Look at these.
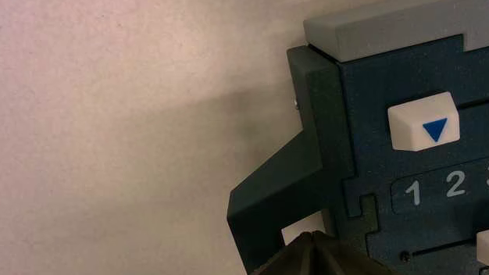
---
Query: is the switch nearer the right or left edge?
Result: right
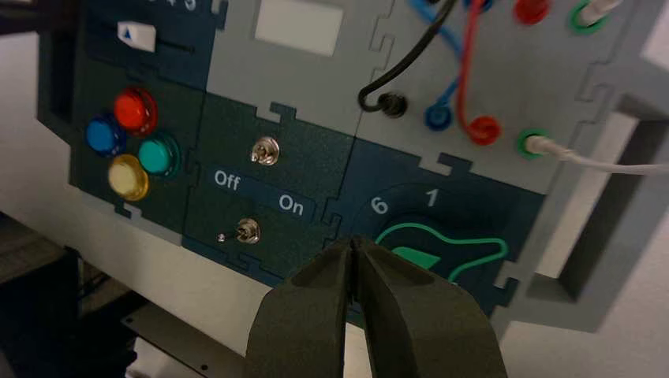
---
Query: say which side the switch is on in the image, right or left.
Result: left
